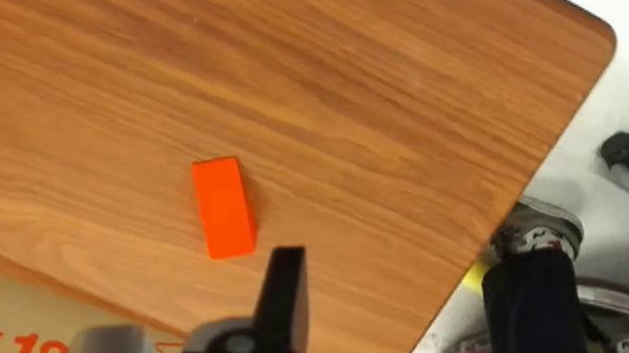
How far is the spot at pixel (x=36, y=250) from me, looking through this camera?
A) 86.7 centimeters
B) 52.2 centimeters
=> B)
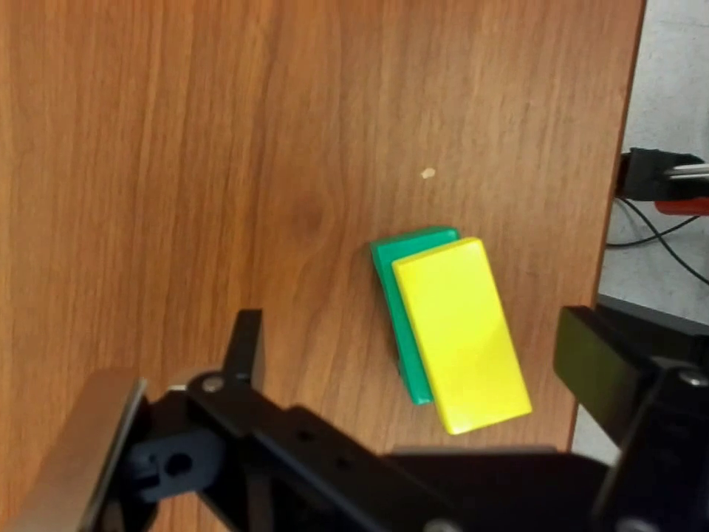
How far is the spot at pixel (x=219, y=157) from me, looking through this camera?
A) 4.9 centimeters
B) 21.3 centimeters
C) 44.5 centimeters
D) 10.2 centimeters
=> B)
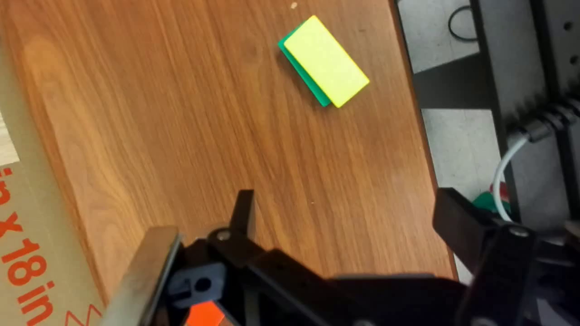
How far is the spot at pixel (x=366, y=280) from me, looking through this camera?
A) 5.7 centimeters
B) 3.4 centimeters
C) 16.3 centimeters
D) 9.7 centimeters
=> D)
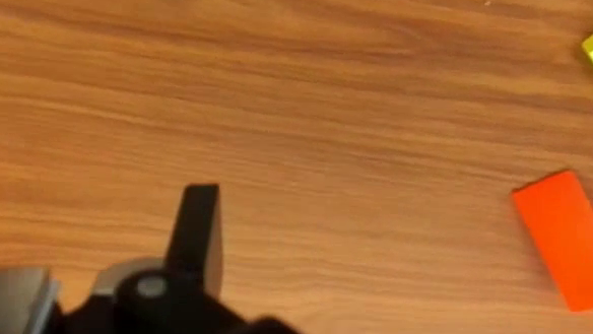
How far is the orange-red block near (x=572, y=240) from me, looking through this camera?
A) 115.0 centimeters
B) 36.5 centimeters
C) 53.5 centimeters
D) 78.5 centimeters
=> B)
